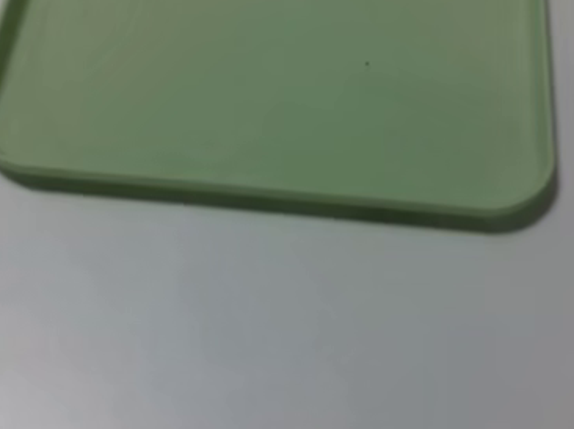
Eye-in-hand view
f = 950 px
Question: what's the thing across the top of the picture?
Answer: a green tray

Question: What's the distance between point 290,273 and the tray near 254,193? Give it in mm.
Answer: 40 millimeters.

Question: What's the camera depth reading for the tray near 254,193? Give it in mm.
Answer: 422 millimeters.

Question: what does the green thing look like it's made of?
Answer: plastic, by the look of it

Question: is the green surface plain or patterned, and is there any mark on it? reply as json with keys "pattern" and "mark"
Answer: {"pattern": "plain", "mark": "small dark speck"}

